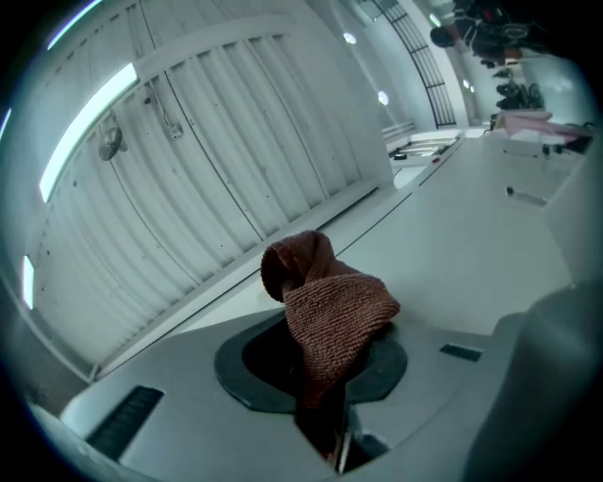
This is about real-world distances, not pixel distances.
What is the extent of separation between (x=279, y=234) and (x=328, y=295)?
3.609ft

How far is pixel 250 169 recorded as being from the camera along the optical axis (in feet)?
3.25

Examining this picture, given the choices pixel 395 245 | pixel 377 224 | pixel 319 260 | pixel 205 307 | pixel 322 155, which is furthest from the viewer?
pixel 322 155

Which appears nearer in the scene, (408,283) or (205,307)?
(408,283)

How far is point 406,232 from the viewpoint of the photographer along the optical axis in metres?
0.15

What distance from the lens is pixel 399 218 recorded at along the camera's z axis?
17.4 cm

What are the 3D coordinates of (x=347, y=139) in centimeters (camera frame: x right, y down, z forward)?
(43.3, -98.7, 120.8)

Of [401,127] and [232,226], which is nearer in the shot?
[232,226]

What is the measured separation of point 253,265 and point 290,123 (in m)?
1.18

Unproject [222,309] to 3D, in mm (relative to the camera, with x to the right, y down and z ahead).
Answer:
(-589, 514, 900)

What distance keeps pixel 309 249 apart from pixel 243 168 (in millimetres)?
1130

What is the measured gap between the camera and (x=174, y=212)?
846 millimetres

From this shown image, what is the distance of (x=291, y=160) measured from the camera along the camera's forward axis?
43.17 inches

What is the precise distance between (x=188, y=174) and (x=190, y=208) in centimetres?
25.2

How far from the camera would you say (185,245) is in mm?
945

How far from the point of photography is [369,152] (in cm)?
114.6

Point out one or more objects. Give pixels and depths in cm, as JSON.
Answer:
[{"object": "cloth", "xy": [331, 301], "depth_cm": 7.2}]

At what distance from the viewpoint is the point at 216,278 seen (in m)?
1.02
